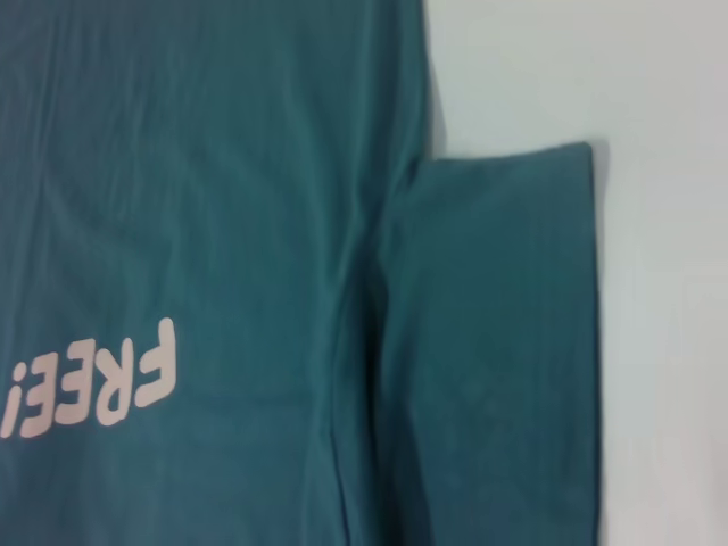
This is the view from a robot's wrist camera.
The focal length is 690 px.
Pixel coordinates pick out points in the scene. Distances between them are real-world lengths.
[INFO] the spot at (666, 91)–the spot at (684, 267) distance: 0.072 meters
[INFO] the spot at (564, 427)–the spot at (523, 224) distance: 0.084 meters
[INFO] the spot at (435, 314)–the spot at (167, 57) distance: 0.309 meters
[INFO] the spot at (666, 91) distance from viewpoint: 0.270 meters
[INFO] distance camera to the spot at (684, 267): 0.248 meters
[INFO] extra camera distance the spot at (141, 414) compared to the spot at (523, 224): 0.105 meters
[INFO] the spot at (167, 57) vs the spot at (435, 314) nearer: The spot at (435, 314)
